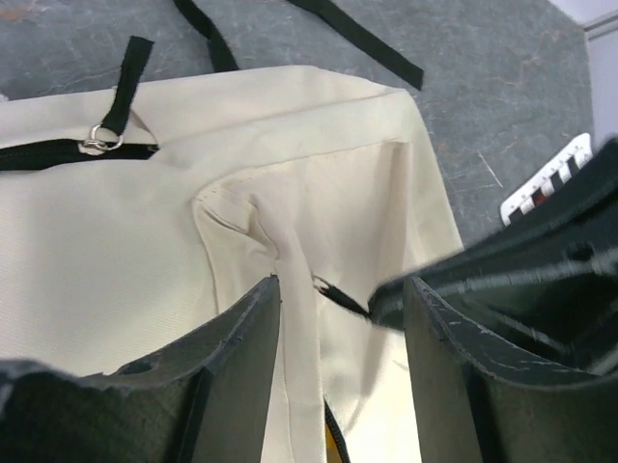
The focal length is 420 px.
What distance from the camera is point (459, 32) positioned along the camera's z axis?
50.4 cm

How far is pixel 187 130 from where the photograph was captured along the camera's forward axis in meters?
0.240

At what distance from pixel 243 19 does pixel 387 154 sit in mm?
163

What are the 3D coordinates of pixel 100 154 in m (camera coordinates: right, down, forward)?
(-0.103, -0.038, 0.218)

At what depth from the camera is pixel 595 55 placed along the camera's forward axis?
76.8 cm

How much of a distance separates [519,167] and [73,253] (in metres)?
0.558

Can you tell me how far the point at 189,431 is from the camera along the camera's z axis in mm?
63

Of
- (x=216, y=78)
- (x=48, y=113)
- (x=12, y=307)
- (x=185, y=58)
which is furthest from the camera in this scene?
(x=185, y=58)

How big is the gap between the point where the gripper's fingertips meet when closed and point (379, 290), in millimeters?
26

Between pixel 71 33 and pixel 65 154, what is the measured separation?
109 mm

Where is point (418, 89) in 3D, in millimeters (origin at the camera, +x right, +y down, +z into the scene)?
(122, -157, 451)

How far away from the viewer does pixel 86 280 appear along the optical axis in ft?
0.660

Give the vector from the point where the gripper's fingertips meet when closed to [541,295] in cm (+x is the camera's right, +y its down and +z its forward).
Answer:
(7.9, 0.6, 0.7)

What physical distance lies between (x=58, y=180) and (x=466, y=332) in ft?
0.640

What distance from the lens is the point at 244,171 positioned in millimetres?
243

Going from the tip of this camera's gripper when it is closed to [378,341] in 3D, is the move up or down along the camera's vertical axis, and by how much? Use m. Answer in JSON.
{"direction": "down", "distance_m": 0.051}

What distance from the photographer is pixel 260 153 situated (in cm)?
24.9

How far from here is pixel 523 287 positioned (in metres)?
0.152

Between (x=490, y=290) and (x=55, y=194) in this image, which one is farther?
(x=55, y=194)

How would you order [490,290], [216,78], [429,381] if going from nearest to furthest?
1. [429,381]
2. [490,290]
3. [216,78]

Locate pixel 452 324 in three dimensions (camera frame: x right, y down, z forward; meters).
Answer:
(0.034, 0.022, 0.095)

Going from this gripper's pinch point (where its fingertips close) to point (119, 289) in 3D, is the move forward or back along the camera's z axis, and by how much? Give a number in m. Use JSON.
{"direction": "forward", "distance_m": 0.057}

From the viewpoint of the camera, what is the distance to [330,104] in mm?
280

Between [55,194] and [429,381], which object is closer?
[429,381]

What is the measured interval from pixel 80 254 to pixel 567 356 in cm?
21.8

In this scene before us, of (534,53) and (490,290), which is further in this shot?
(534,53)
